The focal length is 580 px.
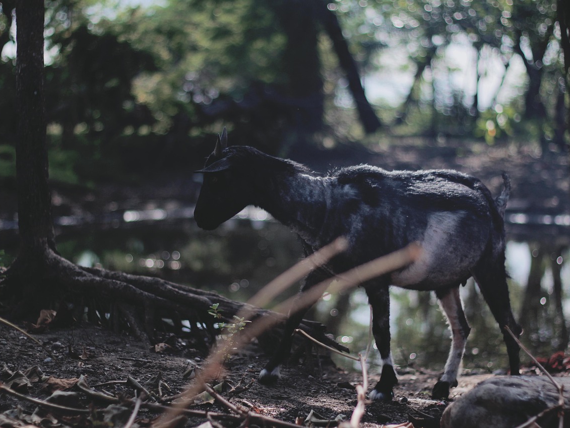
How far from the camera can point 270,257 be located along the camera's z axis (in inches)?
602

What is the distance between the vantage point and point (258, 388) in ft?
18.7

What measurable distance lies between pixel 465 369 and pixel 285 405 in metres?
3.84

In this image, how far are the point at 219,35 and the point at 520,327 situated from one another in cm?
2813

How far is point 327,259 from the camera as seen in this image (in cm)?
590

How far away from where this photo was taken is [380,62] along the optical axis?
160 ft

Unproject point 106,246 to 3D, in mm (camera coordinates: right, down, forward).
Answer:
(-4569, 834, 14836)

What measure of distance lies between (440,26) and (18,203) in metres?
26.2

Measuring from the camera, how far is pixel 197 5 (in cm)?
3102

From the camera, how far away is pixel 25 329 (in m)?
6.31

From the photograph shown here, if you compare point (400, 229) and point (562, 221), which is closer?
point (400, 229)

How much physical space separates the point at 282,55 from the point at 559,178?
14407 mm

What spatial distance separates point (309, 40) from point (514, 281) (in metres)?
19.7

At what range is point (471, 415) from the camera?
4.27m

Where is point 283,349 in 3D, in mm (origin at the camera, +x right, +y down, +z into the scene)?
(-11, 1407, 6040)

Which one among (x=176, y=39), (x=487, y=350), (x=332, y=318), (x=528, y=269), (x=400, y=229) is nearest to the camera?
(x=400, y=229)

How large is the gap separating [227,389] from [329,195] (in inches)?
84.3

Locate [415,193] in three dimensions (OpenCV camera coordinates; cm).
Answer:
(136, -21, 611)

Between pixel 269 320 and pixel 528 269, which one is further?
pixel 528 269

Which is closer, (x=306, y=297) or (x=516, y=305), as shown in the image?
(x=306, y=297)

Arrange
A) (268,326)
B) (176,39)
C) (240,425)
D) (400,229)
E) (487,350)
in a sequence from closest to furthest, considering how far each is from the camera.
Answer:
(240,425) → (400,229) → (268,326) → (487,350) → (176,39)

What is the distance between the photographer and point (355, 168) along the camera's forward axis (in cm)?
624

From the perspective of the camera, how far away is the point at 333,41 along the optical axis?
28.2 metres
